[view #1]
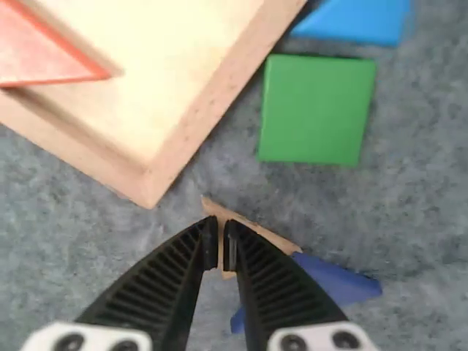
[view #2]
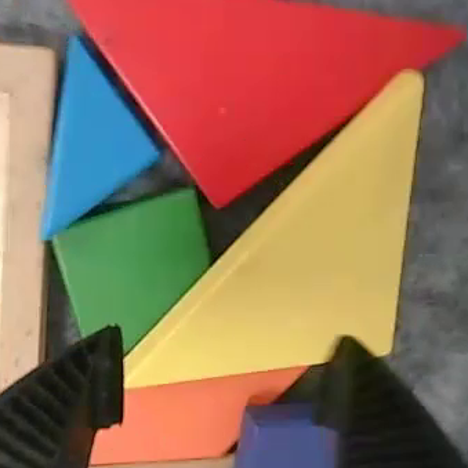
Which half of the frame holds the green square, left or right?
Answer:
left
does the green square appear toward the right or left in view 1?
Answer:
right
